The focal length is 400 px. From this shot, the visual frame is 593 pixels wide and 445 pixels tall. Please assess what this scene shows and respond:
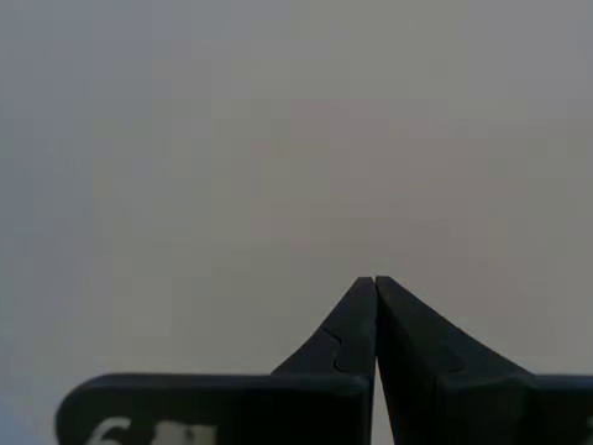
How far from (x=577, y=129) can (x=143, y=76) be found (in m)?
0.163

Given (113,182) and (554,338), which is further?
(113,182)

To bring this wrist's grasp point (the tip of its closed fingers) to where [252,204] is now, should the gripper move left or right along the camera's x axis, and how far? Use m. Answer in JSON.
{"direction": "left", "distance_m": 0.036}

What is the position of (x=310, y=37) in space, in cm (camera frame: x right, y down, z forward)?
(0.6, -6.8, 14.8)

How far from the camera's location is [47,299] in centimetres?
15.6

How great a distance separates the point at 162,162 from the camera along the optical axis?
0.154 meters

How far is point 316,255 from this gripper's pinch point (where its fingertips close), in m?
0.040

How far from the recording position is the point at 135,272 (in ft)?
0.499

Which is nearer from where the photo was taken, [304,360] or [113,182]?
[304,360]

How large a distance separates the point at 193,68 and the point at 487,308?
140 millimetres

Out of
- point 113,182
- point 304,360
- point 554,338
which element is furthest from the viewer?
point 113,182

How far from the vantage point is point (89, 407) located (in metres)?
0.038

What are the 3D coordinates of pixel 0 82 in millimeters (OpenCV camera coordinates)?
(-114, -54, 165)

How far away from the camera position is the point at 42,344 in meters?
0.156

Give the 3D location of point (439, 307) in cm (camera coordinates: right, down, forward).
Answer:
(5.1, 3.0, 13.9)

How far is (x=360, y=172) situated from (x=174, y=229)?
2.79 inches

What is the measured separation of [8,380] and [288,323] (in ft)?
0.351

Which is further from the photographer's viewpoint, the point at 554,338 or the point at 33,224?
the point at 33,224

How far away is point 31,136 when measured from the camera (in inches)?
6.37

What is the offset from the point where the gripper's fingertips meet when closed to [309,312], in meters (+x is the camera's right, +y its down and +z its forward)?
(-0.015, 0.012, 0.036)

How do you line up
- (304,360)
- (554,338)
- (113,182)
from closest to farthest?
(304,360) → (554,338) → (113,182)

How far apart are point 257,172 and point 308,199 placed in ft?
0.069

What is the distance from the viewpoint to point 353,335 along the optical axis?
70 millimetres

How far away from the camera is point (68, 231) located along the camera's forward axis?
0.515ft

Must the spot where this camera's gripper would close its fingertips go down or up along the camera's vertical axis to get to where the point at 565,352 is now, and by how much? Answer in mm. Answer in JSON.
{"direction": "down", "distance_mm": 26}

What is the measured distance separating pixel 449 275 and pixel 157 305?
0.107 meters

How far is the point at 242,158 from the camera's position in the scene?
0.149 meters
